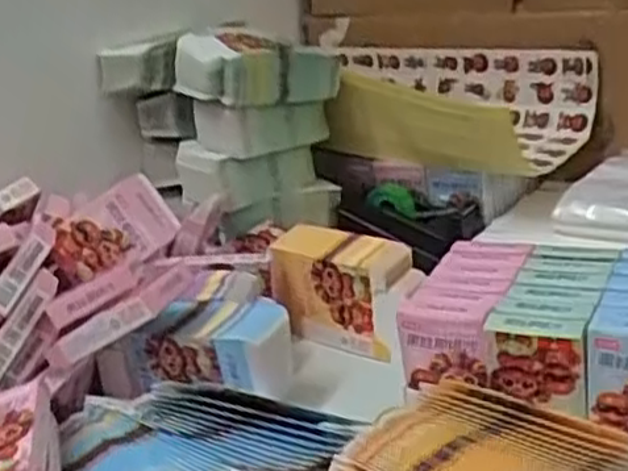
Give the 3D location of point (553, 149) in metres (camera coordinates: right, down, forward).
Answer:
(0.271, -0.098, 0.996)

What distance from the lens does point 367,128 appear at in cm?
97.8

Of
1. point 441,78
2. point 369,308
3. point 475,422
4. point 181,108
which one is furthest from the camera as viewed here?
point 441,78

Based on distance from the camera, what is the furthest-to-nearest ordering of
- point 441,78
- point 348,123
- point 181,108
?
1. point 441,78
2. point 348,123
3. point 181,108

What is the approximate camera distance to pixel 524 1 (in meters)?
1.029

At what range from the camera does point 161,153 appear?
97.3cm

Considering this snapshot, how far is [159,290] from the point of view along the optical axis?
0.645m

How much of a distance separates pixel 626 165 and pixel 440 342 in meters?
0.459

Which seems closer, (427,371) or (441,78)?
(427,371)

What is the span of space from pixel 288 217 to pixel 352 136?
0.136 metres

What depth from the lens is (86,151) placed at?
103.6 cm

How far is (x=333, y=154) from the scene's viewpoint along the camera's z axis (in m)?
1.059

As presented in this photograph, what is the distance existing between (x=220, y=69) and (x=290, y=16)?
1.178 ft

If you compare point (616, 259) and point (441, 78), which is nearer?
point (616, 259)

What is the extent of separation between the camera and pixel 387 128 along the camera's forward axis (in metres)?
0.953

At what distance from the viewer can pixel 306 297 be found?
2.640 ft

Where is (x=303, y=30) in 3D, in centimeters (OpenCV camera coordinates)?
(-1.4, -27.5, 119.2)

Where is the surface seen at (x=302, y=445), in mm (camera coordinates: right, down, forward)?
(-8, 138, 584)

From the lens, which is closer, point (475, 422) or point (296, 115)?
point (475, 422)

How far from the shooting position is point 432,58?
3.535 feet

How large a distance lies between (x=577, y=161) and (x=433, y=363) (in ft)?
1.490

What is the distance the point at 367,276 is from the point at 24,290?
27.6 cm

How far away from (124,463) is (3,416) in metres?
0.081
